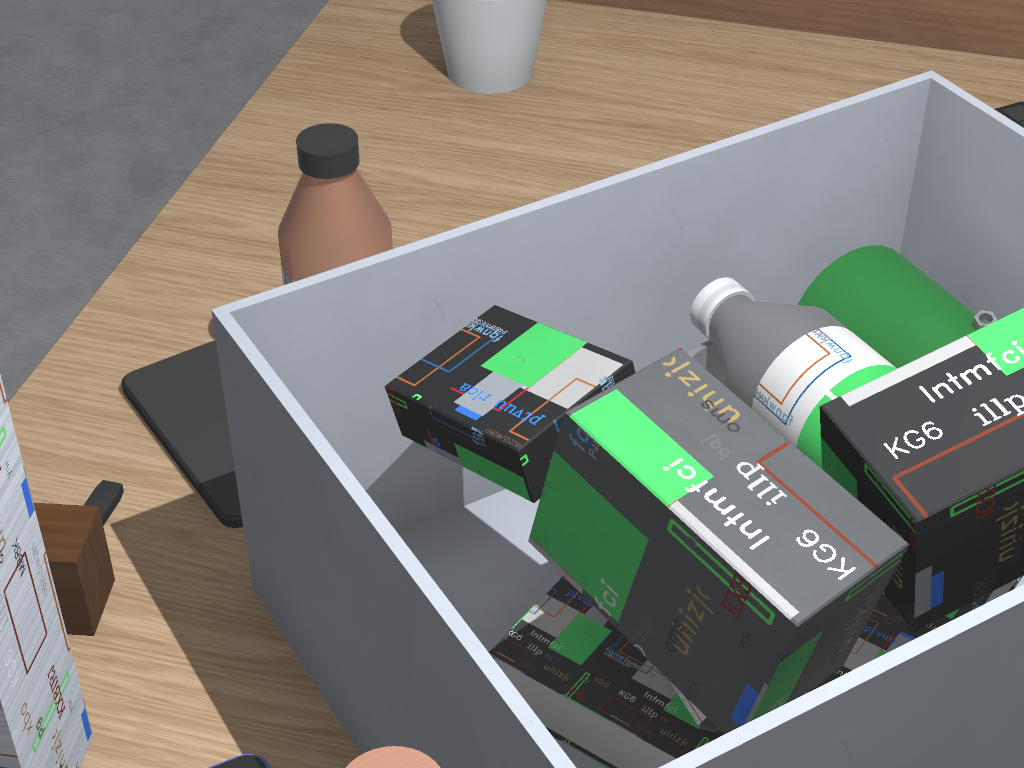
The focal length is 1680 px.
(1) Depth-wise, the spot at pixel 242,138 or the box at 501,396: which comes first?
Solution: box at 501,396
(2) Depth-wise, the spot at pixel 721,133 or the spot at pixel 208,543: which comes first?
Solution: spot at pixel 208,543
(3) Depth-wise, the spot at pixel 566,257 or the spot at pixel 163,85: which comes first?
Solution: spot at pixel 566,257
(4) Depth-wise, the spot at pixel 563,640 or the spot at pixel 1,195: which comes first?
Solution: spot at pixel 563,640
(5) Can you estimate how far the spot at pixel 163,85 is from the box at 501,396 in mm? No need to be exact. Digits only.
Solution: 1863
